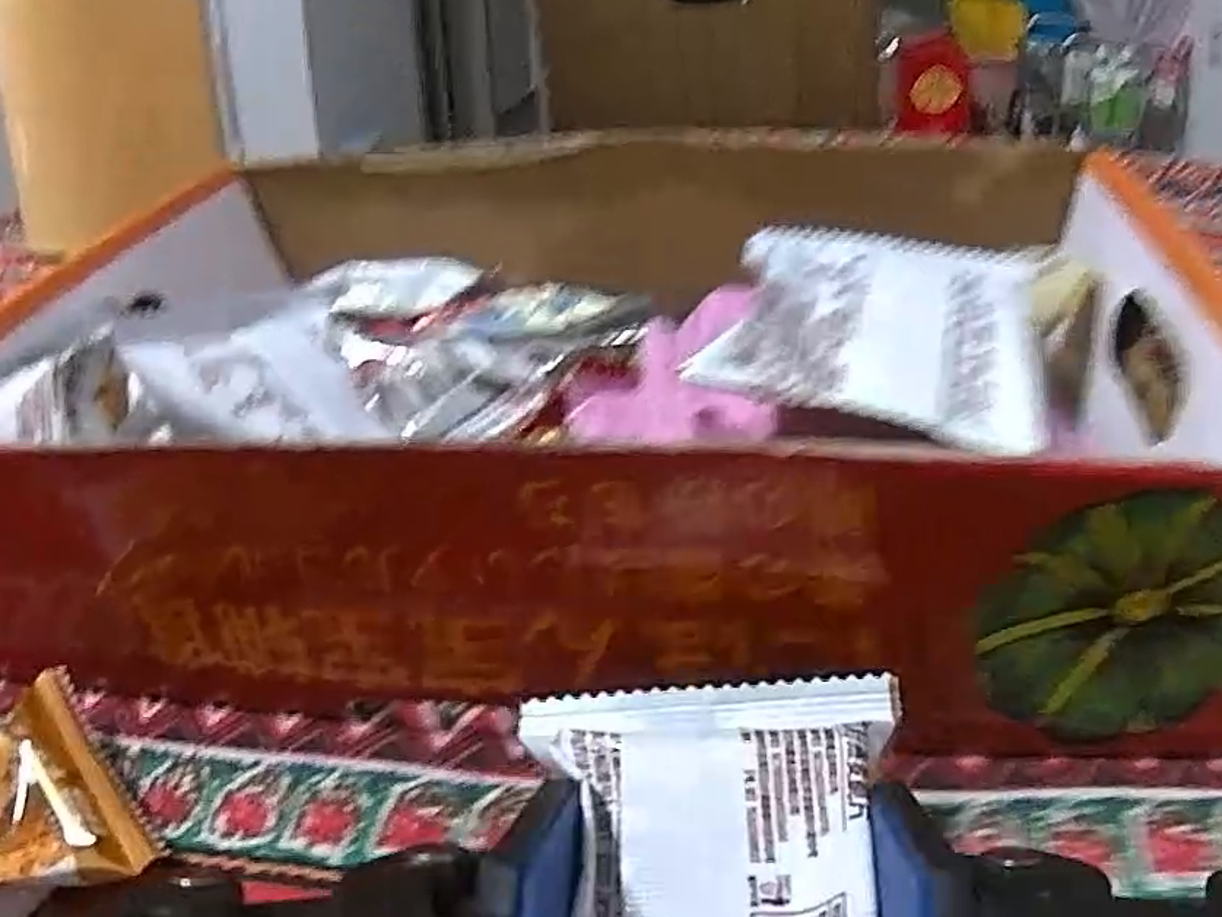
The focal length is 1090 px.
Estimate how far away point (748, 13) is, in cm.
108.4
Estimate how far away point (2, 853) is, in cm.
16.4
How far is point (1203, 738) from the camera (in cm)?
20.1
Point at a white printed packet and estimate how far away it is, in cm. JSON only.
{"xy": [895, 332], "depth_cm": 20.2}
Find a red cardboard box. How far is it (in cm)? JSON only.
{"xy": [1130, 595], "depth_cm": 18.2}
